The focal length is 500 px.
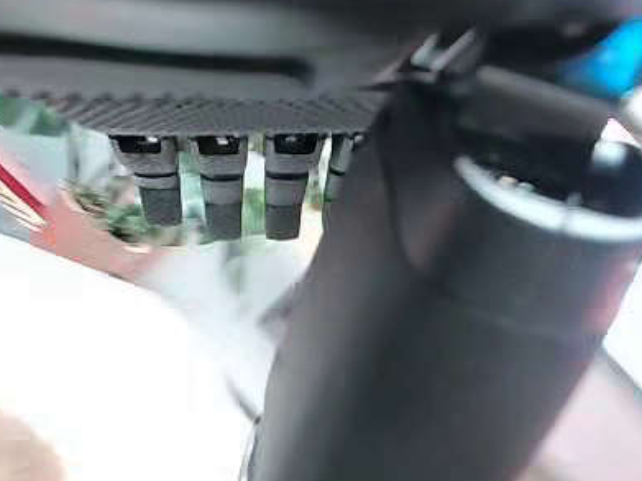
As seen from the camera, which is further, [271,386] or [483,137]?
[271,386]

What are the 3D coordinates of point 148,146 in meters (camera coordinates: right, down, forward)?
(-0.045, -0.025, 0.126)

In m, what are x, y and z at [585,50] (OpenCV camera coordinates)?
(0.028, -0.020, 0.057)

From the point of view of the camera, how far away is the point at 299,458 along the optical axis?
0.250 ft

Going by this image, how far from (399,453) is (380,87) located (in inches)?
1.95

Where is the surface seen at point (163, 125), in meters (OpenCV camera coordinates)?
(-0.027, -0.020, 0.084)

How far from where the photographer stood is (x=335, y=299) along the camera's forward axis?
68 millimetres

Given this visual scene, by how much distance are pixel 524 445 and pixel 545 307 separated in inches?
0.87

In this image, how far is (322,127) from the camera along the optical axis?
85 millimetres

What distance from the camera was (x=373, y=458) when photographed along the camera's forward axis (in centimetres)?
7.0

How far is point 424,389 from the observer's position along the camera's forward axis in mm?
63

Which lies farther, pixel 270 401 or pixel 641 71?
pixel 270 401

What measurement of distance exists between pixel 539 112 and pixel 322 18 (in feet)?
0.084

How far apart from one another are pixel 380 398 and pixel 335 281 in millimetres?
16

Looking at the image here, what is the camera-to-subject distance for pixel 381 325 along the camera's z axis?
61mm

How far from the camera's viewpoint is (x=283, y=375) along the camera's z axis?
0.082 meters

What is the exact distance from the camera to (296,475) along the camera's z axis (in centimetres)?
7.8

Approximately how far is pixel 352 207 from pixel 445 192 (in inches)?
0.65

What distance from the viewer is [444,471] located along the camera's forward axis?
70 mm
